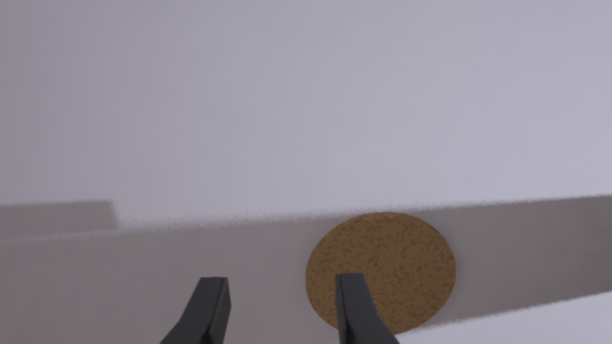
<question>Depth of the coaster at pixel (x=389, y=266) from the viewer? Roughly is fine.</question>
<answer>229 millimeters</answer>
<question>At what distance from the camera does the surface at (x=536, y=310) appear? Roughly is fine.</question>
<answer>250 millimeters</answer>
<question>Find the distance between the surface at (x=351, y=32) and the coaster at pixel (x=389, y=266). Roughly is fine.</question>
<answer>132 millimeters</answer>
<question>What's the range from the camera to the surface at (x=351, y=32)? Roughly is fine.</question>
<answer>181 millimeters</answer>
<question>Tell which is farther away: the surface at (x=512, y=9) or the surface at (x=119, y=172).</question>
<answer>The surface at (x=119, y=172)</answer>
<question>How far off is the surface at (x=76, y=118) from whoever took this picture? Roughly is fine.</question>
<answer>195 millimeters</answer>
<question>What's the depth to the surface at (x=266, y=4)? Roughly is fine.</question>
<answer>176 millimeters</answer>
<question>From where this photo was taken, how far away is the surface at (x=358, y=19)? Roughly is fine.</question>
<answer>179 millimeters</answer>
